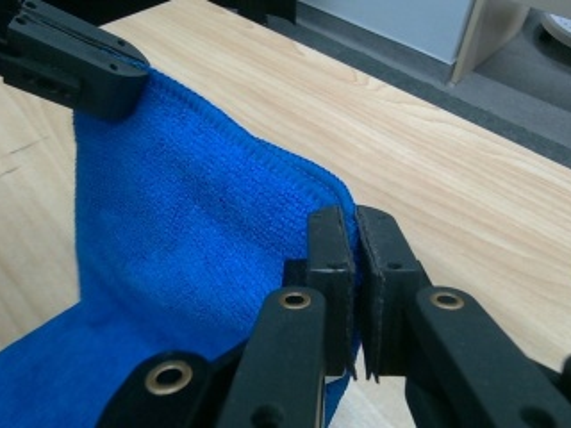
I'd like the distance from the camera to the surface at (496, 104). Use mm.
Approximately 1303 millimetres.

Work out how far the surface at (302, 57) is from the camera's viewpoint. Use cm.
That's 41.0 centimetres.

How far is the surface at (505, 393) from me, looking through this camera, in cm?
4.5 centimetres, roughly.

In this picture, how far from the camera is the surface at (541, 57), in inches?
Somewhere near 58.5 inches.

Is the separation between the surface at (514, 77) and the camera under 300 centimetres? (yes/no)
yes

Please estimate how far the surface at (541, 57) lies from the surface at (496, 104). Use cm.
About 42.6 centimetres, straight-line.

